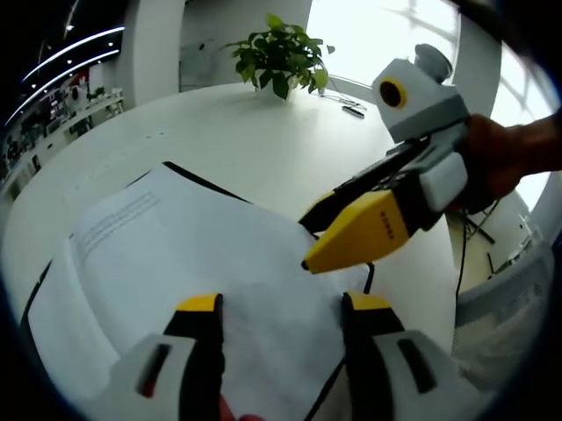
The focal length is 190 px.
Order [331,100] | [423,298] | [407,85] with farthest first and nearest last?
[331,100]
[423,298]
[407,85]

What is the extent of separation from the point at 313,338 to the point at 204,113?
1.818 feet

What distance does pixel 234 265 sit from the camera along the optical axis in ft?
0.46

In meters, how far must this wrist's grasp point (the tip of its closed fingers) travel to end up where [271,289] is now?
0.02

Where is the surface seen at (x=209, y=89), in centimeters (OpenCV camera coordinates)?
(-41.5, -68.3, 81.6)

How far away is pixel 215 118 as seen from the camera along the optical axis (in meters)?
0.41

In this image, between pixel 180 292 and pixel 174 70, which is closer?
pixel 180 292

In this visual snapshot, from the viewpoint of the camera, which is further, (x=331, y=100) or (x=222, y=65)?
(x=222, y=65)

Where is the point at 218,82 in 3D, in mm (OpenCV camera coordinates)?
(-1007, -1975, 2236)

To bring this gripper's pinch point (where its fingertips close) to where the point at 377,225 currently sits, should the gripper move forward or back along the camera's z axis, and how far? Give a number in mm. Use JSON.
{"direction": "back", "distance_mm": 44}

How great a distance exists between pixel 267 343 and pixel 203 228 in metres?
0.11

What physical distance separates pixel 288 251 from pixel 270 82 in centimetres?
60.4

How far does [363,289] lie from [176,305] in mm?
153

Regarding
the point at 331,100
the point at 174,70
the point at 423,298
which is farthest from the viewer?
the point at 174,70

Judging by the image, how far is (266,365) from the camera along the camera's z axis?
88 millimetres

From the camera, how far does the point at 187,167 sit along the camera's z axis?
0.795ft

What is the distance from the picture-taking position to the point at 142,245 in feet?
0.44

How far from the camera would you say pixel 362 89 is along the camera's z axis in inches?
63.89

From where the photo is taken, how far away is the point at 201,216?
172mm

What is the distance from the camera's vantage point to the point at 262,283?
13.1cm

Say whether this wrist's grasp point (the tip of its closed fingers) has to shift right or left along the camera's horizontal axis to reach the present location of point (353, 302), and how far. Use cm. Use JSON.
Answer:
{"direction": "right", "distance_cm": 4.0}

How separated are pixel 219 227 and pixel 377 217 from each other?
0.14m

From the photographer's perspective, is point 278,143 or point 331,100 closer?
point 278,143

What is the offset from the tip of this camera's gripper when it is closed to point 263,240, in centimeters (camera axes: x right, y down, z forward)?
(-2.0, -3.2, 4.4)

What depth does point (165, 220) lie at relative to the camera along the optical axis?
16.1 centimetres

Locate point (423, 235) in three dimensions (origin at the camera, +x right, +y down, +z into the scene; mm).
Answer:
(200, 36, 207)

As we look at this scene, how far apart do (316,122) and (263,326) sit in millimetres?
500
